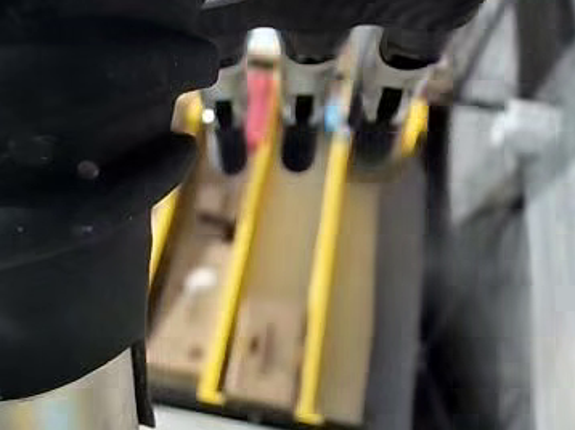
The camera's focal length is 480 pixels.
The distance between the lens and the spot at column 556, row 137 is 1.200 meters.
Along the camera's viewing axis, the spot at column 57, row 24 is 0.047 meters out.
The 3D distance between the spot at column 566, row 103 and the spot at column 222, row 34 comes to 1.285 meters.
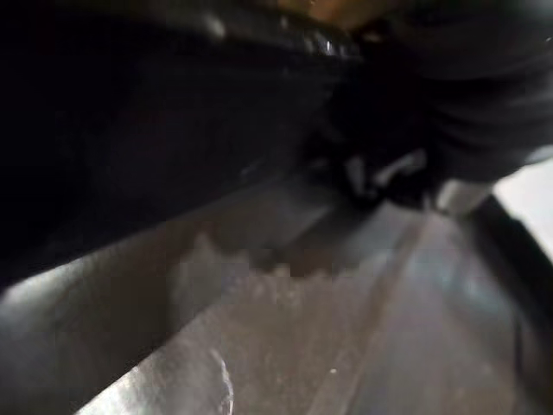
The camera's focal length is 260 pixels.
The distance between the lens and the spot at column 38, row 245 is 0.041 meters.
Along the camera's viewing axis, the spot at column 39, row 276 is 0.039 meters out.
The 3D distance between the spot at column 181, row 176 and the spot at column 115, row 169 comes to 0.011 meters.
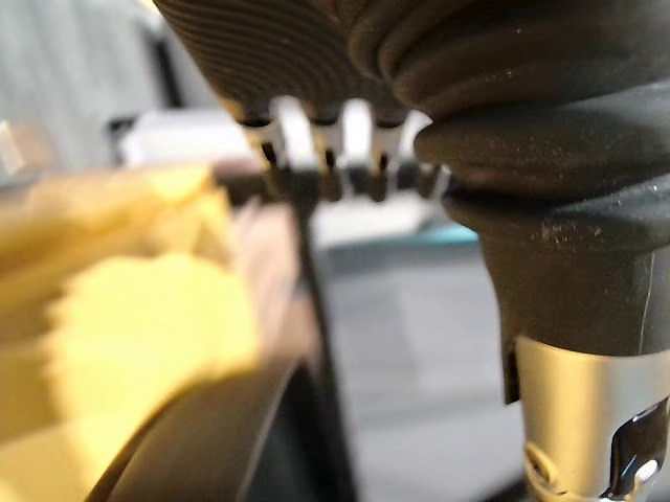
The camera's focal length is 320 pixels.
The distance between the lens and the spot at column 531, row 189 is 0.057 meters.
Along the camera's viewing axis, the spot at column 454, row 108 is 0.061 meters out.
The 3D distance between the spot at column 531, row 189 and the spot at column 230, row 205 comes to 0.128 meters.
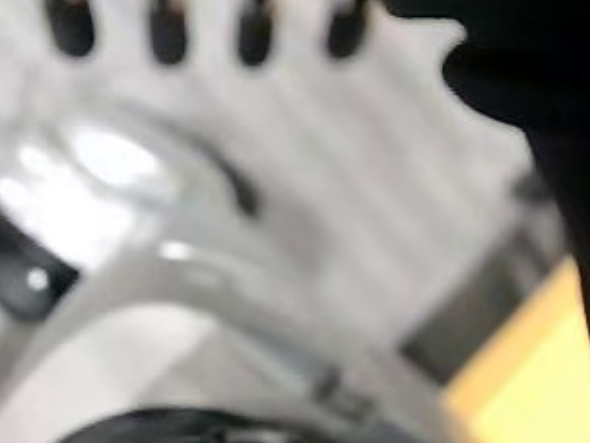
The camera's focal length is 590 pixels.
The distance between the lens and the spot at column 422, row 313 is 0.666 meters.
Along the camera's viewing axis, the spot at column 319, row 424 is 0.145 meters out.
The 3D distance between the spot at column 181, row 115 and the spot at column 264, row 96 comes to 0.088 meters.
